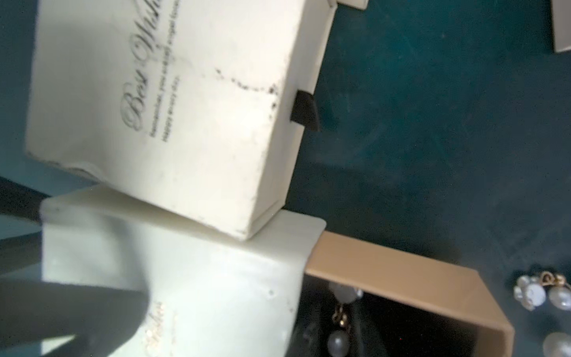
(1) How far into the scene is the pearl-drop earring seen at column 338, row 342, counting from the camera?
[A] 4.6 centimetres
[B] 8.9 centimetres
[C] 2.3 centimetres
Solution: [B] 8.9 centimetres
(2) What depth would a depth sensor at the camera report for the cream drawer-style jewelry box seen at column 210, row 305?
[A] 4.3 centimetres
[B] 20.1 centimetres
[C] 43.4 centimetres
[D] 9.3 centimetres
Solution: [D] 9.3 centimetres
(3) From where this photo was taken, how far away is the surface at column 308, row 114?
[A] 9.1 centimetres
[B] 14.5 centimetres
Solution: [A] 9.1 centimetres
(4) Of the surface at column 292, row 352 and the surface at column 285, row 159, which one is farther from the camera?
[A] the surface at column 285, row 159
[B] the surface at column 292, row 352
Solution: [A] the surface at column 285, row 159
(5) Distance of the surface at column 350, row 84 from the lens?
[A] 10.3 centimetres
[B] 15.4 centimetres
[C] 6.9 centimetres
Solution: [A] 10.3 centimetres
